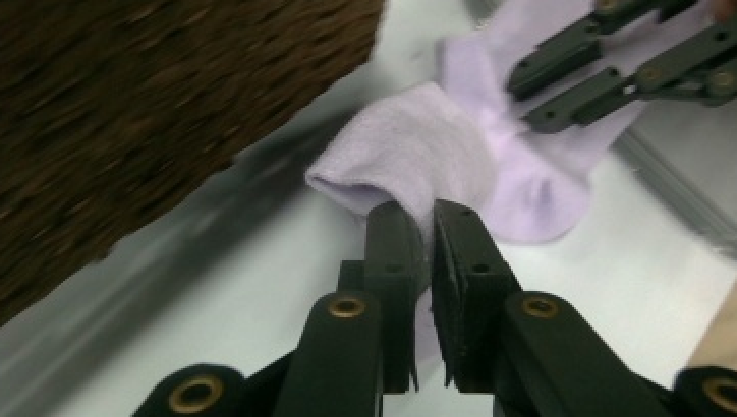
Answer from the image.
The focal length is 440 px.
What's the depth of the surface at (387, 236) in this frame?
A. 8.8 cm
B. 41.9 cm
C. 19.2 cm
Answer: A. 8.8 cm
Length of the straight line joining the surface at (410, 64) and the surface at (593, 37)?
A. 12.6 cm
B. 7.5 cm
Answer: B. 7.5 cm
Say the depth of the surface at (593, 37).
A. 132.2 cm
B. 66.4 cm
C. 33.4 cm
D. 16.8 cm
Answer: D. 16.8 cm
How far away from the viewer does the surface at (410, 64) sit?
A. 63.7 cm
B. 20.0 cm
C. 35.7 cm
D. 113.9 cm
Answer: B. 20.0 cm
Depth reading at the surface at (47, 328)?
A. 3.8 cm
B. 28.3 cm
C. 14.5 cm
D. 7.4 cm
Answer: C. 14.5 cm
